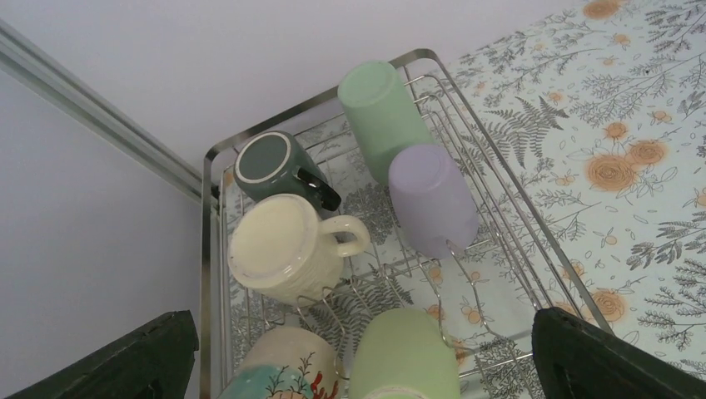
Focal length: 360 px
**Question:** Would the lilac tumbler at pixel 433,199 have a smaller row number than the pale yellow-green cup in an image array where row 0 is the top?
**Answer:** yes

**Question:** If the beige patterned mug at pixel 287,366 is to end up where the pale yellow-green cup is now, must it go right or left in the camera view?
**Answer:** right

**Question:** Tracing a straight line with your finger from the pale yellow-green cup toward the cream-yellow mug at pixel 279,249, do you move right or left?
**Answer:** left

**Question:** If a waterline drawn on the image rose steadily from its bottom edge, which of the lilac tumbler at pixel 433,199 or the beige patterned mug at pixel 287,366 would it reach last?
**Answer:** the lilac tumbler

